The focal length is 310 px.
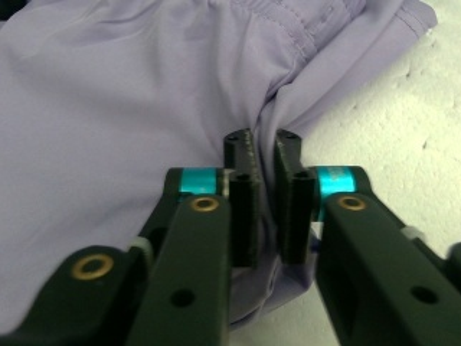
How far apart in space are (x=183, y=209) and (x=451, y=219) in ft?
0.300

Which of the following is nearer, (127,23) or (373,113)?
(373,113)

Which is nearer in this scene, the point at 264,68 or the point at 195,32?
the point at 264,68

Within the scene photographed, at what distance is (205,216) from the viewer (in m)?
0.067

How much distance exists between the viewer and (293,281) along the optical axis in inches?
3.43

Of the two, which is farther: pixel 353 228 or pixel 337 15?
pixel 337 15

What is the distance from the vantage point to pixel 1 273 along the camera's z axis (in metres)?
0.098

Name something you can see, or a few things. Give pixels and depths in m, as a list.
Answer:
- shorts (95,108): 0.119 m

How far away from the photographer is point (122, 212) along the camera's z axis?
3.98 inches

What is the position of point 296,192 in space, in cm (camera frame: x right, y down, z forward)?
(1.6, 0.5, 7.7)

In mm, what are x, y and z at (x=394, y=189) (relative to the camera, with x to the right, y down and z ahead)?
(58, 6, 110)

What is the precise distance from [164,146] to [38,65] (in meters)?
0.069

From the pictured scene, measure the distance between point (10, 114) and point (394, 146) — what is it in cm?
14.8

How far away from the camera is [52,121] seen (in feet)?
0.390

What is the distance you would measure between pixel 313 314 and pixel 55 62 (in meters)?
0.135

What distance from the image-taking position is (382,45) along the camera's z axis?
0.119 meters

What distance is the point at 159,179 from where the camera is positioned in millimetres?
104

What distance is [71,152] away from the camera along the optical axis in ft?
0.367
